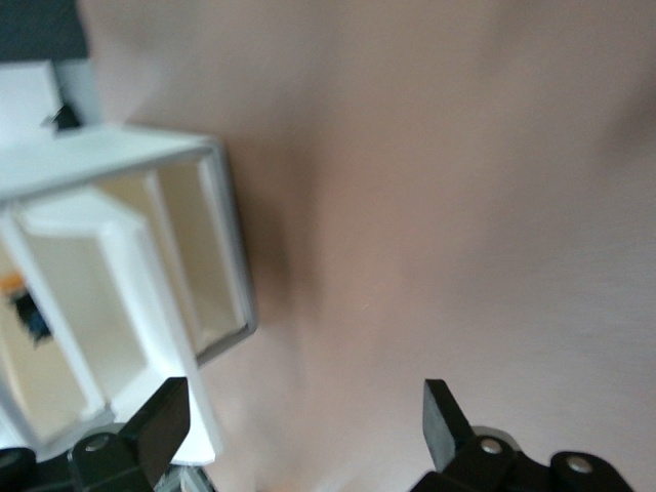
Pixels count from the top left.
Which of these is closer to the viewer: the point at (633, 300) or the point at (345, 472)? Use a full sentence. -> Between the point at (633, 300) and the point at (345, 472), the lens is nearest to the point at (633, 300).
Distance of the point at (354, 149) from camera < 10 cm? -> No.
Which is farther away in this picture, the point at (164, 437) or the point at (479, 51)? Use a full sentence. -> Comparing the point at (479, 51) and the point at (164, 437), the more distant object is the point at (479, 51).
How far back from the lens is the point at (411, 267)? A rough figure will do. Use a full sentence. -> The distance from the camera to the point at (411, 267) is 32 cm.
